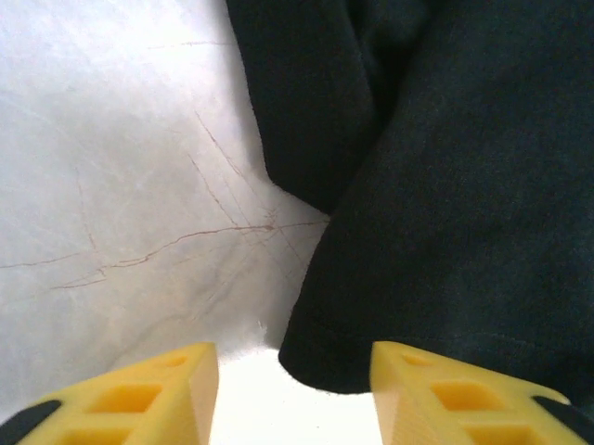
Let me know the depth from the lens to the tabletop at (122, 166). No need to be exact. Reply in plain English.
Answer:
0.09 m or so.
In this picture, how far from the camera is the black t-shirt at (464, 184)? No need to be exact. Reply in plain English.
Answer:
Somewhere near 0.08 m.
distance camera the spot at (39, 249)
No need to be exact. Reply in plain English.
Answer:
The camera is 0.09 m from the spot at (39, 249).
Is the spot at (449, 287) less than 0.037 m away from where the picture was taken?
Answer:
no
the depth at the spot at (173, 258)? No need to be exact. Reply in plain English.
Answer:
Roughly 0.10 m.
